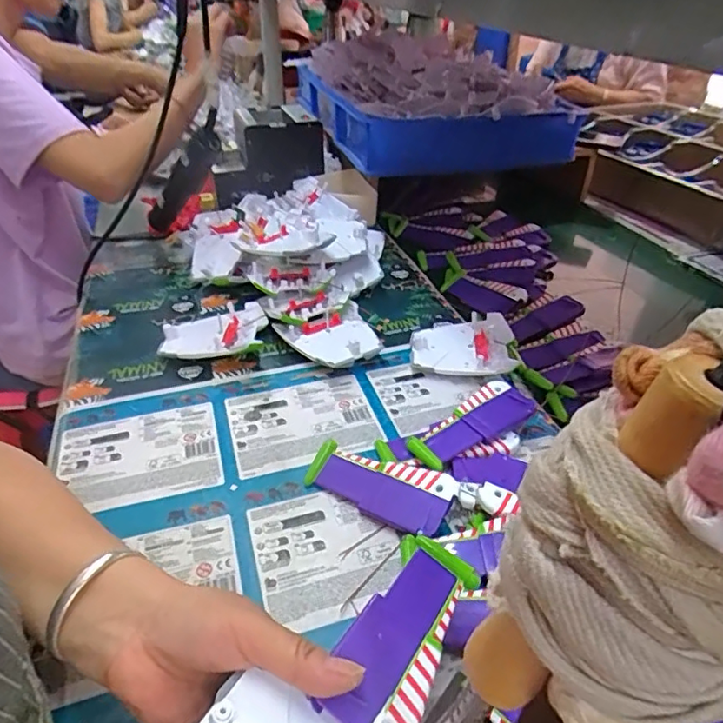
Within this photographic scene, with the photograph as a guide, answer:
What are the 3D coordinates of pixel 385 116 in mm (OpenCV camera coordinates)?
(35, -361, 801)

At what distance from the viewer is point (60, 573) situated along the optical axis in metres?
0.291

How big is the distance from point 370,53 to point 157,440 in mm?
835

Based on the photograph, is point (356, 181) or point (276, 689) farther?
point (356, 181)

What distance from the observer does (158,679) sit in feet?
0.845

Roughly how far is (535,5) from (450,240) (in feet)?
1.251

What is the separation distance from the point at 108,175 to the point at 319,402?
40.9cm

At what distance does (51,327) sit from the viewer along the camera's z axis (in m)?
0.857

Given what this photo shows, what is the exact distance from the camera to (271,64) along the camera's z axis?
4.437 ft

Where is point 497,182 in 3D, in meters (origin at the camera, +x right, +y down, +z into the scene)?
(0.246, -0.325, 0.983)

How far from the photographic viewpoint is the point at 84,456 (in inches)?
18.69

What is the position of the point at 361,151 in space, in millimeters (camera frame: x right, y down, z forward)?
(-1, -316, 819)

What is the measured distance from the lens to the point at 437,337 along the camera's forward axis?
23.38 inches

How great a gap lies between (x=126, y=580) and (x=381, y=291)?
0.490m

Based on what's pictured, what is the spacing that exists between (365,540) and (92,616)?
0.633 ft

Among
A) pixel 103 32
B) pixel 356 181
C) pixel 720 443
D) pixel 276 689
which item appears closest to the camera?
pixel 720 443

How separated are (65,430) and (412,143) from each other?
577 millimetres

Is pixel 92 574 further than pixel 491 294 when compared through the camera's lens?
No

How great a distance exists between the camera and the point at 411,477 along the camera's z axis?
426 millimetres

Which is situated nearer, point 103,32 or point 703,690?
point 703,690

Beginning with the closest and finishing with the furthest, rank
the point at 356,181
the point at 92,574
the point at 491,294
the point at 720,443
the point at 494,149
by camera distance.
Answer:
the point at 720,443 < the point at 92,574 < the point at 491,294 < the point at 494,149 < the point at 356,181

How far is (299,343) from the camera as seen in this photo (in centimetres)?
58.7

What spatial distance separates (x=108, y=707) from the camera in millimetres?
314
